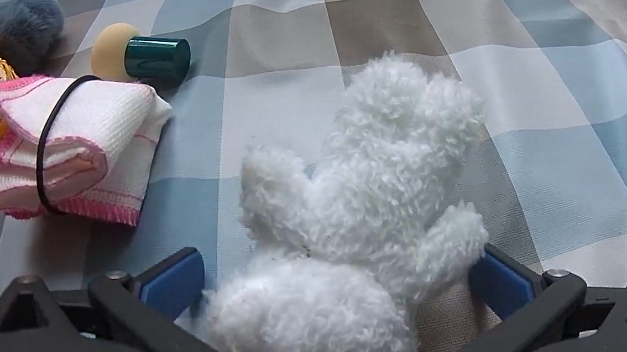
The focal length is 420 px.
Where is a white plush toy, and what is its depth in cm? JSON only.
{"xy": [355, 244], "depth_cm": 10.7}
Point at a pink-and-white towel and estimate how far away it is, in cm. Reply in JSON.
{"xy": [106, 129], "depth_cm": 13.4}
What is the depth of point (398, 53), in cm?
22.1
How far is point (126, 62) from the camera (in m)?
0.198
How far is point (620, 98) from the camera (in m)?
0.194
